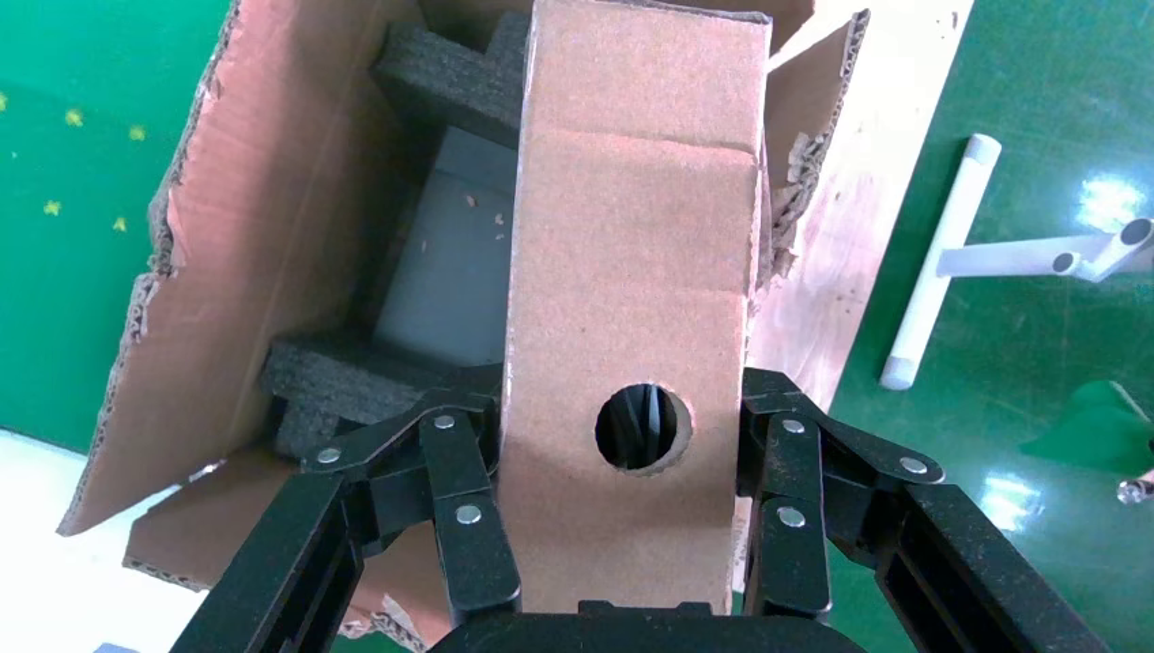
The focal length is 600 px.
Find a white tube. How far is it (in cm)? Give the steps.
Position in the image: (983, 148)
Endpoints: (893, 388), (988, 136)
Apparent span = sqrt((988 - 893)^2 + (388 - 136)^2) = 269 px
Physical span: about 51.2 cm
Depth = focal length * physical span / apparent span = 600 * 51.2 / 269 = 114.2 cm
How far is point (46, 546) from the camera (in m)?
0.539
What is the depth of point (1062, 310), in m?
1.270
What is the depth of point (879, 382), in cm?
126.2
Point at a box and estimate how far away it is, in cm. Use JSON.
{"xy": [290, 170], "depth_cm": 38.0}
